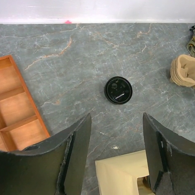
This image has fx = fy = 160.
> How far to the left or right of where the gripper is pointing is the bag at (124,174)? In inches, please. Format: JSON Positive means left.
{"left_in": -0.4}
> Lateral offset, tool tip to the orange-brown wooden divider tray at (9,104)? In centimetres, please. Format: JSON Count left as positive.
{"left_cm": 28.5}
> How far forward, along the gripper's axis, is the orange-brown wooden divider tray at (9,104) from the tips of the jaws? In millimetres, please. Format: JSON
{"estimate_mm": 171}
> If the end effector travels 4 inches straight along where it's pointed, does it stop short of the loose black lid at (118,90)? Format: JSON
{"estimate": true}
